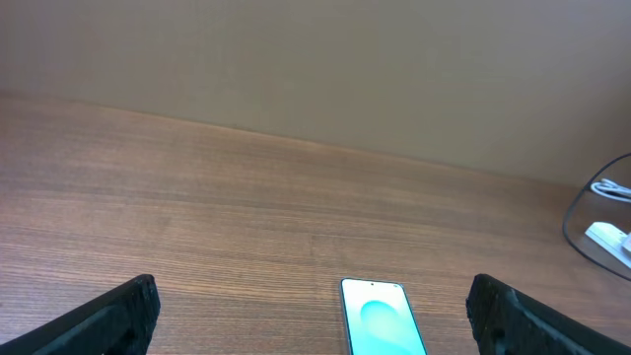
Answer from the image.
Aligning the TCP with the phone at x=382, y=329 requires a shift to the right.
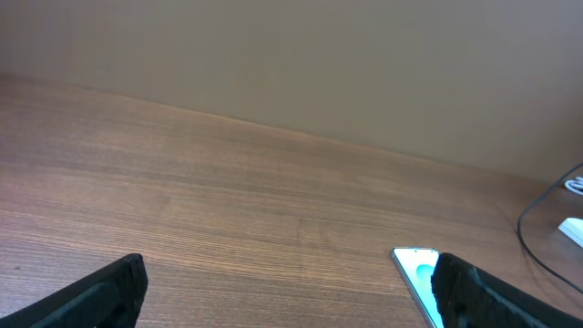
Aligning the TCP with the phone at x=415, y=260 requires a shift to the right.
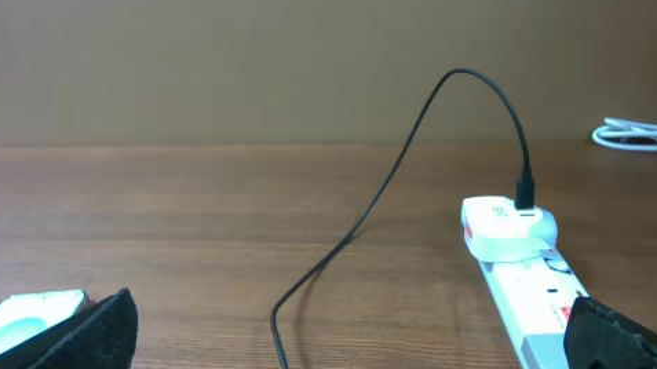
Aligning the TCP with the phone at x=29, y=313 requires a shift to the left.
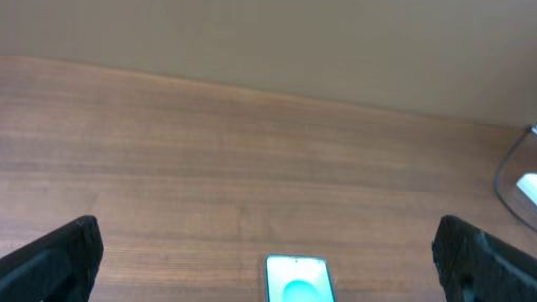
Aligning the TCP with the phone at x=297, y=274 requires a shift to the right.
